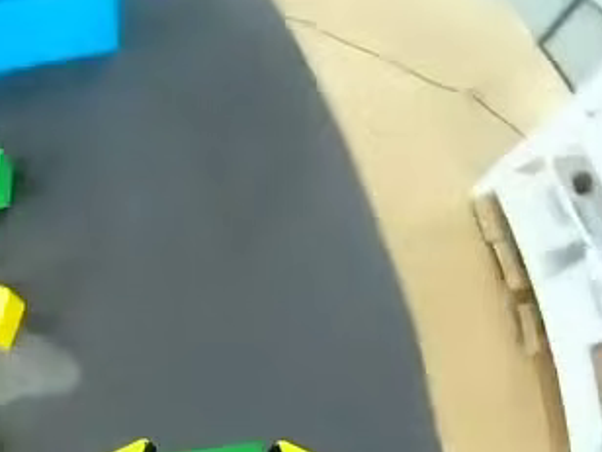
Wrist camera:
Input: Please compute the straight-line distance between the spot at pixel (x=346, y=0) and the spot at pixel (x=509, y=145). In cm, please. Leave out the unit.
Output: 95.6
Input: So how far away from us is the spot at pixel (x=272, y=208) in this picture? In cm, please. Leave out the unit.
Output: 27.4
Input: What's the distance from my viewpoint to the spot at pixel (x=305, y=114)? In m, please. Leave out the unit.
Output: 0.323
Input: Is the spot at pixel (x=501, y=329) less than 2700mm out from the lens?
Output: yep
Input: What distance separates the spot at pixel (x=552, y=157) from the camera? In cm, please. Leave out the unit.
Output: 114.2
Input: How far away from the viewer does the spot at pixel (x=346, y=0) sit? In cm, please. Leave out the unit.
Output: 174.0
